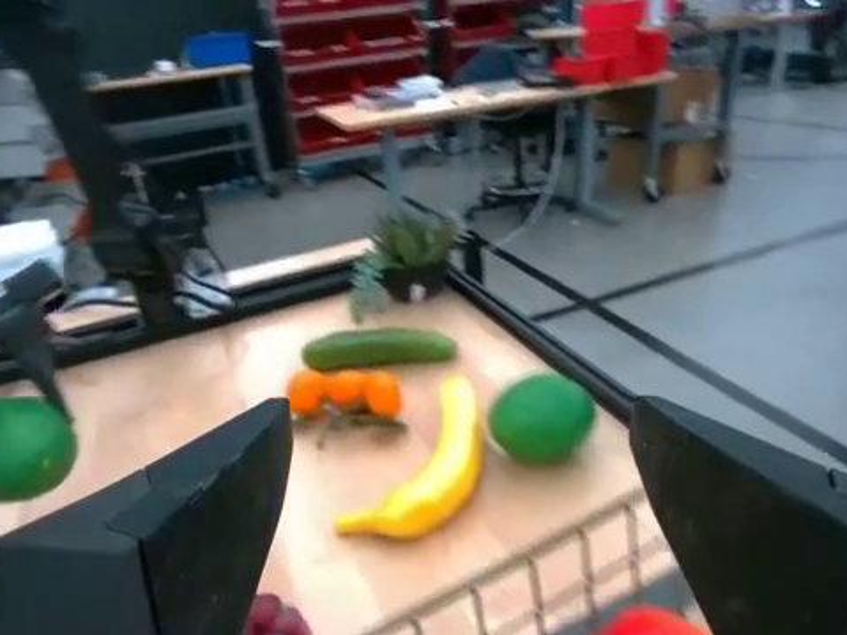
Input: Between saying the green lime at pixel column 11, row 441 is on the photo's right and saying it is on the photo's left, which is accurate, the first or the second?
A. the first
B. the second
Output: B
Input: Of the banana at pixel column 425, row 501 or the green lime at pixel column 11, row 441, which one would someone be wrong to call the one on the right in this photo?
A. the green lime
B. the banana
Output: A
